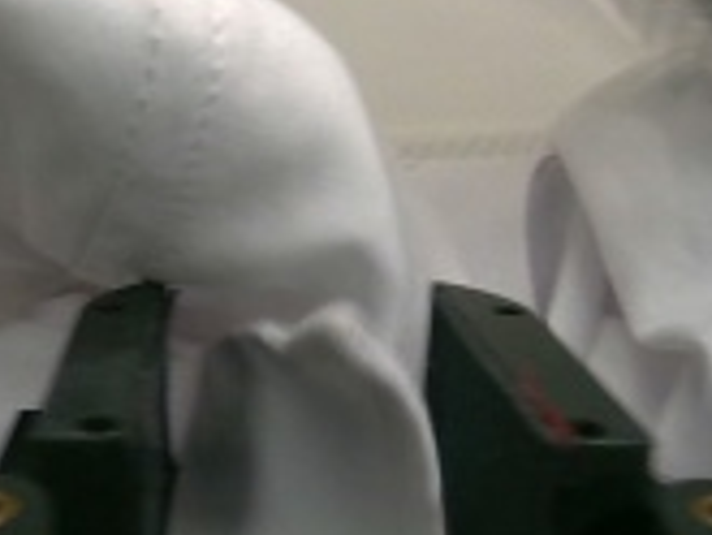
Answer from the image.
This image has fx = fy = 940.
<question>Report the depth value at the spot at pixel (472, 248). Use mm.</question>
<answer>233 millimetres.</answer>
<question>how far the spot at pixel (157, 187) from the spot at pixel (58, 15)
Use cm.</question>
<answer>2.1 centimetres.</answer>
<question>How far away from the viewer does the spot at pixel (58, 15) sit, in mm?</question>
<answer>92 millimetres.</answer>
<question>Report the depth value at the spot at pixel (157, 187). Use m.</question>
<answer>0.102 metres.</answer>
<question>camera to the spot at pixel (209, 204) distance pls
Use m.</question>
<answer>0.103 metres.</answer>
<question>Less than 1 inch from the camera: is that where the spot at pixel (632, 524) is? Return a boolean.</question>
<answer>False</answer>
